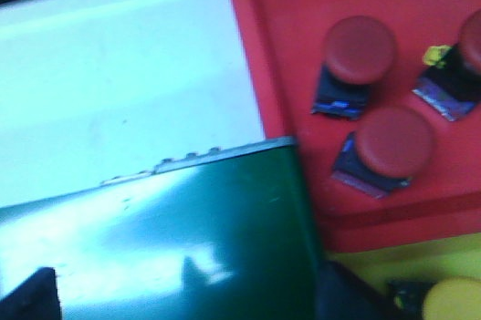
Width of the red button seen at 360,45 please. Measure in m.
0.035
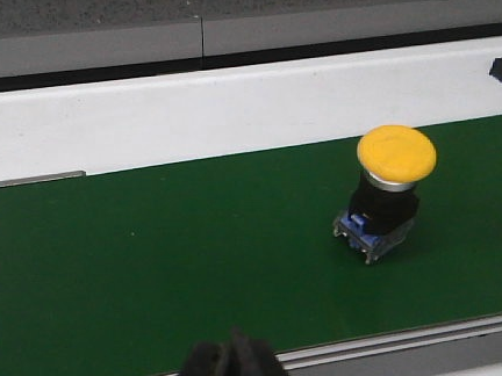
Width of the yellow button please. Measure in m.
0.036
